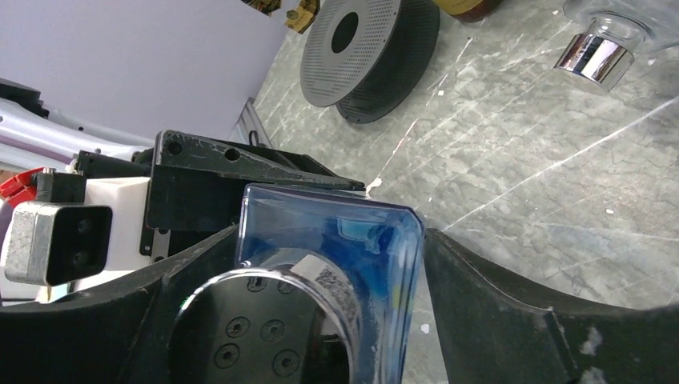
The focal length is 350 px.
### To bring the silver cap near <595, 59> to the middle of the view, should the image content be dragged left or right?
A) right
B) left
B

### If the gripper needs to reach the bottle near <630, 26>, does it go left or right from the camera's viewpoint?
A) left
B) right
B

### If a vertical line through the gripper splits the frame and I delete the piece holding the bottle near <630, 26>, is it the right or left piece that gets deleted?
A) left
B) right
B

